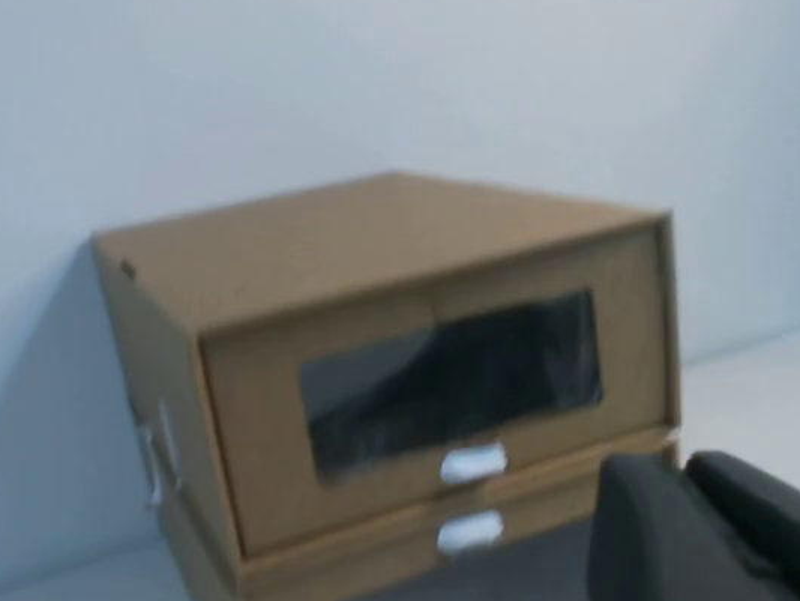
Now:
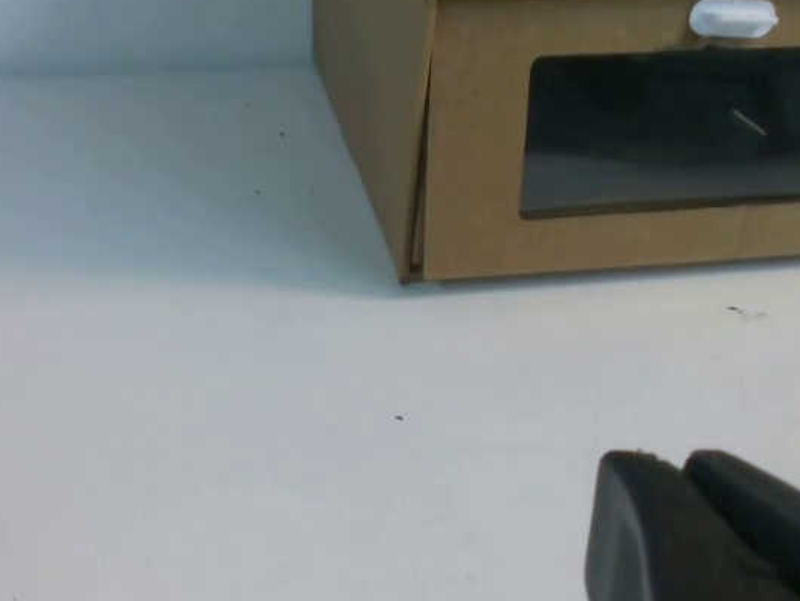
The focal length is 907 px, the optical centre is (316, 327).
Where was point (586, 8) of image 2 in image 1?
[358, 561]
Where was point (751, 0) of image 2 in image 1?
[480, 515]
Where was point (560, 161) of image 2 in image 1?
out of view
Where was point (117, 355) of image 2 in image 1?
out of view
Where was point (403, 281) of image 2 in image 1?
out of view
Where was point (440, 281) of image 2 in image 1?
out of view
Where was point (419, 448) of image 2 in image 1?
out of view
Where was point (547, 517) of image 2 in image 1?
out of view
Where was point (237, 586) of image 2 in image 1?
out of view
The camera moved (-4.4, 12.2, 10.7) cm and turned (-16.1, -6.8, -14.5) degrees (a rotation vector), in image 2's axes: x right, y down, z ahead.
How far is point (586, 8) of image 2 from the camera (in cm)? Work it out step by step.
Match in image 1: (358, 561)
Lens distortion: small
Corrected for the turn = (358, 561) rotated by (16.1, 6.8, 14.5) degrees = (436, 321)
Disparity in y = 321 - 8 = 313 px
Pixels from centre = 321 - 327 = -6 px
Depth = (focal length * move down - pixels from centre * move ahead) / disparity = (907 * 12.2 - (-6) * 10.7) / 313 = (11065.4 - (-64.2)) / 313 = 11129.6 / 313 = 35.6 cm
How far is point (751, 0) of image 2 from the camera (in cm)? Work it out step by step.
Match in image 1: (480, 515)
Lens distortion: small
Corrected for the turn = (480, 515) rotated by (16.1, 6.8, 14.5) degrees = (567, 310)
Disparity in y = 310 - 0 = 310 px
Pixels from centre = 310 - 327 = -17 px
Depth = (focal length * move down - pixels from centre * move ahead) / disparity = (907 * 12.2 - (-17) * 10.7) / 310 = (11065.4 - (-181.9)) / 310 = 11247.3 / 310 = 36.3 cm
